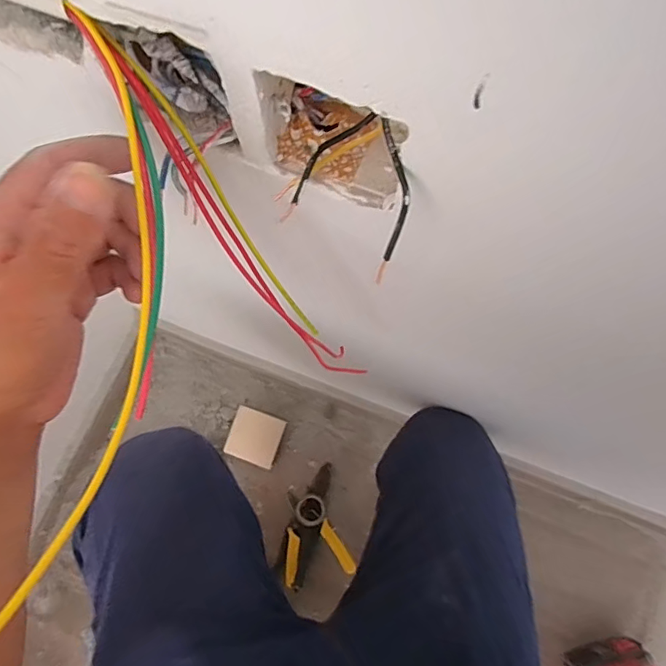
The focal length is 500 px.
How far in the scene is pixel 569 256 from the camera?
0.571 meters

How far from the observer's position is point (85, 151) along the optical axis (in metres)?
0.238

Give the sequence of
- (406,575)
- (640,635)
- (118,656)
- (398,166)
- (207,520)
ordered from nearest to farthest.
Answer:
(398,166), (118,656), (207,520), (406,575), (640,635)

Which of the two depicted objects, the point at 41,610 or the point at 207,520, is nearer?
the point at 207,520

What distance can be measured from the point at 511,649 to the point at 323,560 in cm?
35.5

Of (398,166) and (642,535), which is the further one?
(642,535)

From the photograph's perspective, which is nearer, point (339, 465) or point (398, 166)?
point (398, 166)

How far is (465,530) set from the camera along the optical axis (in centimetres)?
52.6

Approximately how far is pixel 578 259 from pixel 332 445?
0.478m

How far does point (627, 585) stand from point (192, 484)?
703 millimetres

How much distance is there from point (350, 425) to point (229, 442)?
202mm

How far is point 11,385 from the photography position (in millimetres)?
202

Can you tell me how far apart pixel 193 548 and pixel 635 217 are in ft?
1.697

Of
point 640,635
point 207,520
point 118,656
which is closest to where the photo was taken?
point 118,656

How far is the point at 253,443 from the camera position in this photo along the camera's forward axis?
2.700ft

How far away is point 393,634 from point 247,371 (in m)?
0.495

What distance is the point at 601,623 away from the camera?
0.760 metres

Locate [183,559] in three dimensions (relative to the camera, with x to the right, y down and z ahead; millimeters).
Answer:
(-123, 186, 412)

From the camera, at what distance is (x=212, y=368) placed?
886mm

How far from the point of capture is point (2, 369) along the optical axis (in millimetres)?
200

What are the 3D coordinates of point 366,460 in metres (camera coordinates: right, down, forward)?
(0.056, 0.214, 0.838)

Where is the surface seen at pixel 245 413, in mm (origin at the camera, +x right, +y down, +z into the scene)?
(-144, 133, 827)

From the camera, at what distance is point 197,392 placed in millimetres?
886
